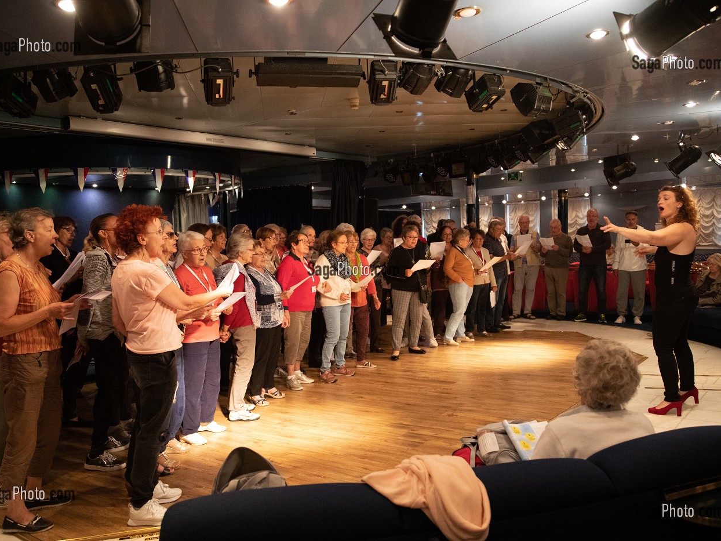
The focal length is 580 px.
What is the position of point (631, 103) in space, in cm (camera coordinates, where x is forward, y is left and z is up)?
(697, -323, 199)

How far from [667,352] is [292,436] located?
9.39ft

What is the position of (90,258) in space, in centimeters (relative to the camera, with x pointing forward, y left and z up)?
(367, 172, 7)

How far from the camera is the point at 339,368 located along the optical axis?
20.5ft

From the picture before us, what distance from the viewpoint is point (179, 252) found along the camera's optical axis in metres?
4.45

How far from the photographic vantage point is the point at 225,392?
559 centimetres

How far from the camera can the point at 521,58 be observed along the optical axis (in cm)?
516

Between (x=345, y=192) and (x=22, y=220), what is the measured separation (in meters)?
9.03

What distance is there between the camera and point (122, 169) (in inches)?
343

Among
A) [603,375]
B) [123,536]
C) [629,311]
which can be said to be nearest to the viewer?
[603,375]

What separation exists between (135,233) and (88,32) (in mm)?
1497

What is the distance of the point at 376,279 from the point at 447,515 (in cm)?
700

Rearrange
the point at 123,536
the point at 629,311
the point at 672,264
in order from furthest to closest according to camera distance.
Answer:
the point at 629,311 > the point at 672,264 > the point at 123,536

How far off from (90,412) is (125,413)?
97 cm

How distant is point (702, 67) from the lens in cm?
542

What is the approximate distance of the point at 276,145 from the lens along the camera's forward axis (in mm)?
10294

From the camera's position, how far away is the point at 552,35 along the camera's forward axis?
4591 mm

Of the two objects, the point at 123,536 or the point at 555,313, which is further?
the point at 555,313

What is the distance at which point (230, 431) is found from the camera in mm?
4409

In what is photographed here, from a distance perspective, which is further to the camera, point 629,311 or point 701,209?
point 701,209

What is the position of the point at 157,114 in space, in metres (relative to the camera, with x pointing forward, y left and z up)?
(7.68, 2.69, 2.07)

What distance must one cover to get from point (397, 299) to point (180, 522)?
5769mm
